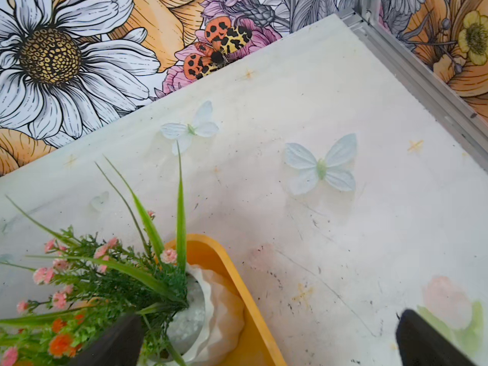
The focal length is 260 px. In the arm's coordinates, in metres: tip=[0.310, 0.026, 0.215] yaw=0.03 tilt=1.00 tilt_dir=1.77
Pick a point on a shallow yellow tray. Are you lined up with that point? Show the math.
Shallow yellow tray: pixel (256, 354)
Going straight down, the gripper lands at: (316, 330)
Gap right in the image ≈ -0.063 m
Gap up in the image ≈ -0.021 m
Image right, in the arm's axes = (cos(yaw), sin(yaw)) = (cos(0.03), sin(0.03)) = (1.000, 0.030)
Image up, in the arm's axes = (-sin(yaw), cos(yaw)) = (-0.030, 1.000)
Move = gap right × image right + gap up × image up = -0.063 × (1.000, 0.030) + (-0.021) × (-0.030, 1.000) = (-0.062, -0.023) m
Goal = tip + move = (0.310, 0.026) + (-0.062, -0.023) = (0.248, 0.003) m
Length of the move = √((-0.062)² + (-0.023)²) = 0.066 m
Lined up (within 0.02 m)? 0.066 ≥ 0.02, so no
